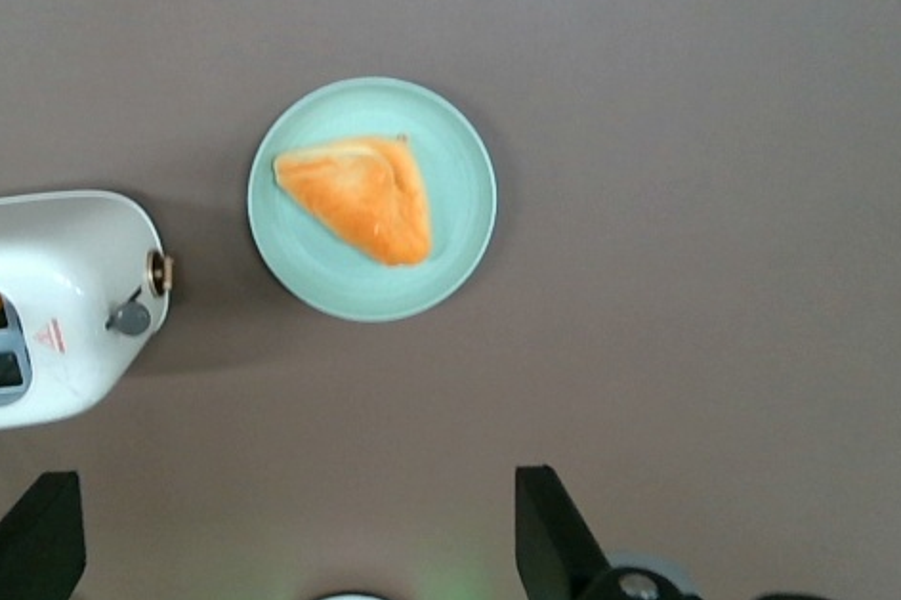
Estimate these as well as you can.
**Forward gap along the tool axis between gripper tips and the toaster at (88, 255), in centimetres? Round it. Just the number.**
34

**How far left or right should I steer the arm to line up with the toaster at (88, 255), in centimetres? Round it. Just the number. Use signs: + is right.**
-17

